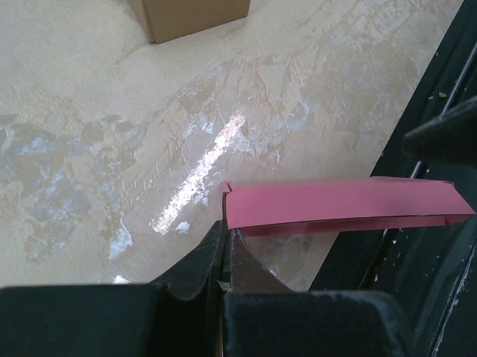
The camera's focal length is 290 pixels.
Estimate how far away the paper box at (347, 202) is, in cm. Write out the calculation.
Physical span ≈ 2.9 cm
Endpoints: (347, 179), (349, 230)
Span in the image = √((349 − 347)² + (230 − 179)²) = 51 px
Distance from the camera = focal length × physical span / span in the image = 290 × 2.9 / 51 = 16.5 cm
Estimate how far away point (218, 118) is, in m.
0.247
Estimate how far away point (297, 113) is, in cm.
25.7
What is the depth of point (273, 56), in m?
0.267
